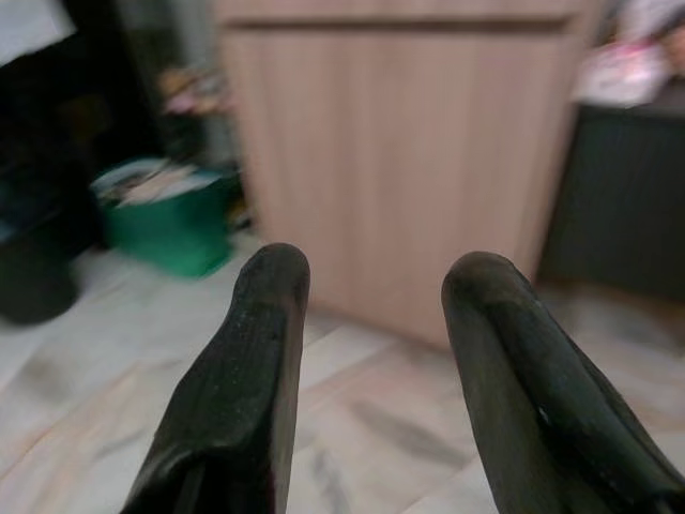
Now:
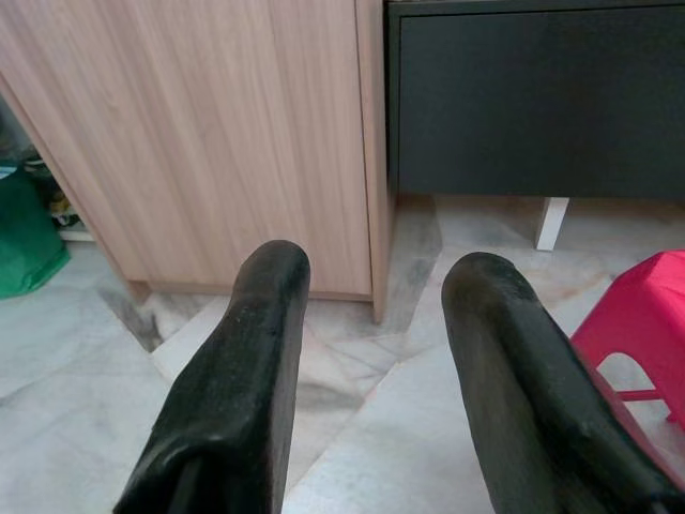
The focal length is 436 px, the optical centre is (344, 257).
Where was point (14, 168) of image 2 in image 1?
[216, 177]
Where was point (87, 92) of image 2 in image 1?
[301, 141]
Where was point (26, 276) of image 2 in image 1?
[203, 264]
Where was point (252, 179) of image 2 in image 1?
[414, 236]
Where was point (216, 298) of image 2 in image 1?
[346, 324]
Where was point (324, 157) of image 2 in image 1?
[487, 233]
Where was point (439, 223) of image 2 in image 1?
[577, 306]
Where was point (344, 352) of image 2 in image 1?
[456, 409]
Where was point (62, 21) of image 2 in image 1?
[301, 90]
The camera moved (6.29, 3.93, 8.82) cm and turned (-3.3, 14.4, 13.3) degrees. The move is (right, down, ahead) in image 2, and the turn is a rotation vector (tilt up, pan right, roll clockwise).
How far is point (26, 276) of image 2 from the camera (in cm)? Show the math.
Same point in image 1: (203, 264)
Lens distortion: small
With the camera's turn undone = (203, 264) rotated by (3.3, -14.4, -13.3) degrees = (73, 288)
Disparity in x = 73 − 26 = 47 px
Pixels from centre = 73 − 344 = -271 px
Depth = (focal length × move right − pixels from centre × move ahead) / disparity = (436 × 6.29 − (-271) × 8.82) / 47 = (2742.44 − (-2390.22)) / 47 = 5132.66 / 47 = 109.2 cm
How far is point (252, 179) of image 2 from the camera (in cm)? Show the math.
Same point in image 1: (414, 236)
Lens distortion: small
With the camera's turn undone = (414, 236) rotated by (3.3, -14.4, -13.3) degrees = (295, 208)
Disparity in x = 295 − 252 = 43 px
Pixels from centre = 295 − 344 = -49 px
Depth = (focal length × move right − pixels from centre × move ahead) / disparity = (436 × 6.29 − (-49) × 8.82) / 43 = (2742.44 − (-432.18)) / 43 = 3174.62 / 43 = 73.8 cm
